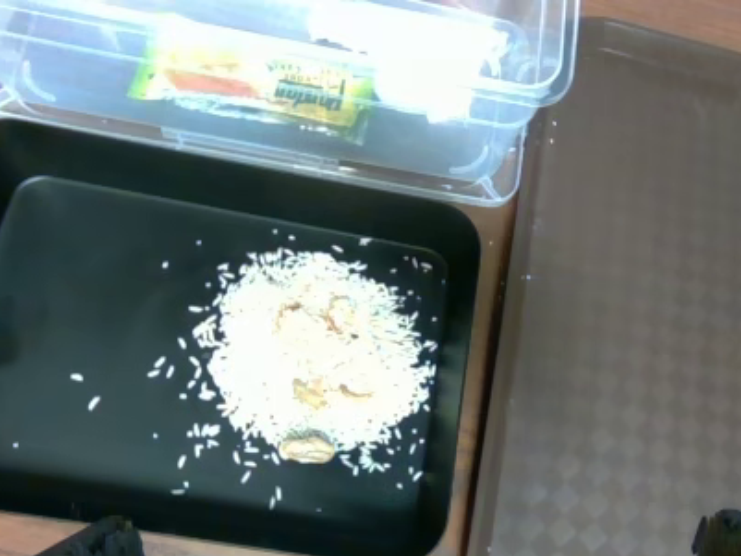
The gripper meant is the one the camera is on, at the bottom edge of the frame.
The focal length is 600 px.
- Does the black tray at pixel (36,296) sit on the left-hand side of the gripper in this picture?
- Yes.
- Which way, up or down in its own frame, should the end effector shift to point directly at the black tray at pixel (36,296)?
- Down.
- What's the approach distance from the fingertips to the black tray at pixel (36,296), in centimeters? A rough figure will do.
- About 22cm.
